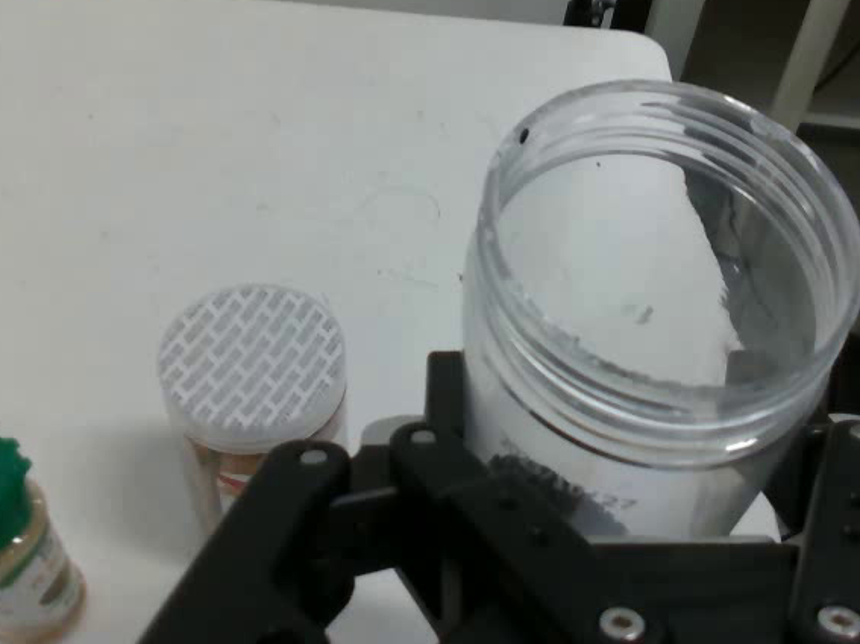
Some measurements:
The camera is separated from the white perforated lid by 317 millimeters.
A gripper closing on the white perforated lid needs an opening of about 61 millimeters.
